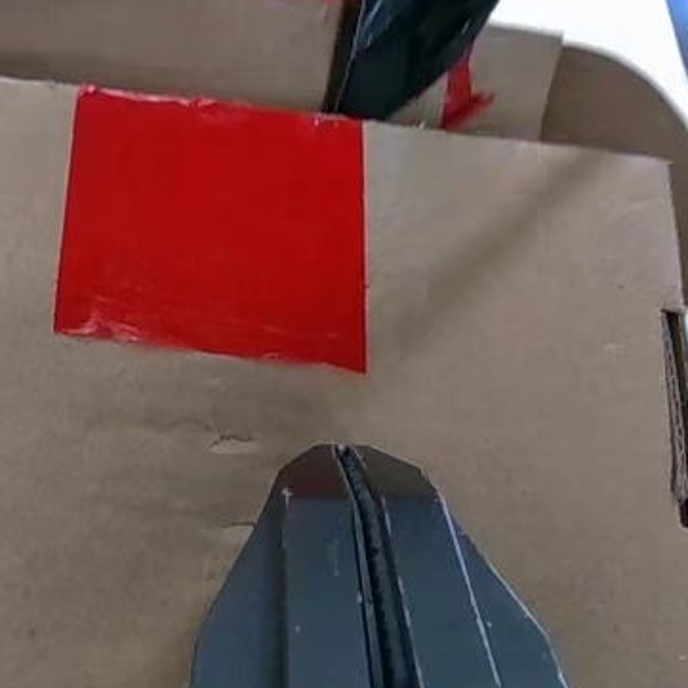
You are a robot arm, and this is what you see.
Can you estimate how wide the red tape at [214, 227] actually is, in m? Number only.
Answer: 0.046
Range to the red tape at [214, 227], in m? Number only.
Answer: 0.117
